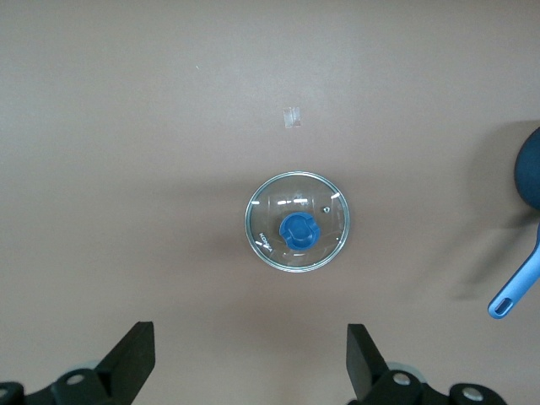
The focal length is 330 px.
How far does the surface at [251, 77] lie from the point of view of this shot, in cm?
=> Approximately 49.1 centimeters.
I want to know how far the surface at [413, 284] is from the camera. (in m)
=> Approximately 0.571 meters.
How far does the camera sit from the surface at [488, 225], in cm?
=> Approximately 54.6 centimeters.
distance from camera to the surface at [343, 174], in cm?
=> Approximately 52.5 centimeters.
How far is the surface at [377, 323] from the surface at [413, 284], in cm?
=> Approximately 9.6 centimeters.
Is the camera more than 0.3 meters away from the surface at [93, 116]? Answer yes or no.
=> Yes.
